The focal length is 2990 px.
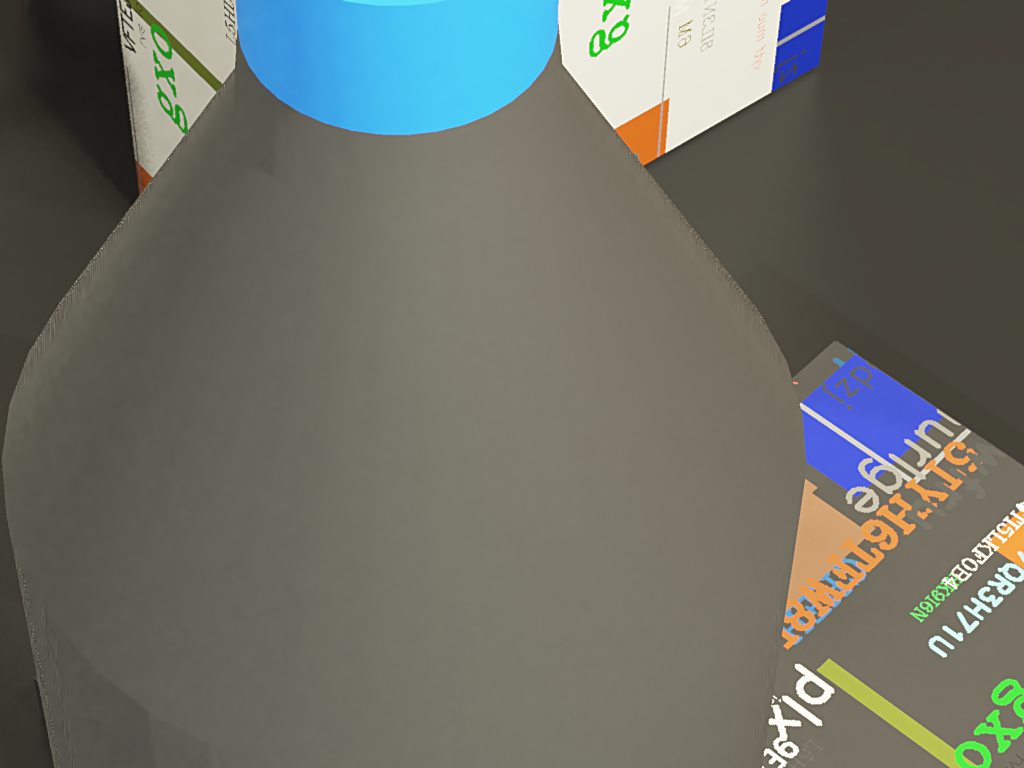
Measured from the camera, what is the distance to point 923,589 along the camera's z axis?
0.567m

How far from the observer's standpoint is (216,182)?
28.7 centimetres

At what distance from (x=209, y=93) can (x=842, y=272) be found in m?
0.149

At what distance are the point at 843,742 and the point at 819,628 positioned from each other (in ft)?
0.083

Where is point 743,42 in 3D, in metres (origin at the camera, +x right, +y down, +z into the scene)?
(0.052, -0.076, 0.669)

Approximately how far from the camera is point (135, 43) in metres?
0.616

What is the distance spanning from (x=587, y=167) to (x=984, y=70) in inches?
16.70

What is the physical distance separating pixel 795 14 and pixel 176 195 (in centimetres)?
39.8

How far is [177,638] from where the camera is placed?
301mm

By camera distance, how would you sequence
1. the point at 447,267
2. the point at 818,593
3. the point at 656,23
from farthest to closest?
the point at 656,23 → the point at 818,593 → the point at 447,267

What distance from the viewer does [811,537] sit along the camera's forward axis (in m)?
0.574

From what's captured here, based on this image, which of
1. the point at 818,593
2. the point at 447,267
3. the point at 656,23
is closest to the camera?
the point at 447,267

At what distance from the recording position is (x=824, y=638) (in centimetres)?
55.9

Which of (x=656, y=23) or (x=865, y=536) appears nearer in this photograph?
(x=865, y=536)

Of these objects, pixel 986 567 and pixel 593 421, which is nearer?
pixel 593 421

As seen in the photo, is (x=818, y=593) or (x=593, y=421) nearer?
(x=593, y=421)

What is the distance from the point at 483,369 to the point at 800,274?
0.378m

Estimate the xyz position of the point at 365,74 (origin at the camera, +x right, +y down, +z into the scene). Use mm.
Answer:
(-13, -27, 265)

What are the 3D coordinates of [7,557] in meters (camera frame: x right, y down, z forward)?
(-0.102, 0.035, 0.604)

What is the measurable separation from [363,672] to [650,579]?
3.1cm

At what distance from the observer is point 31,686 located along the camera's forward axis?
584mm

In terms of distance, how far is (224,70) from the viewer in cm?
58.5

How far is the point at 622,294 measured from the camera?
29.4 centimetres
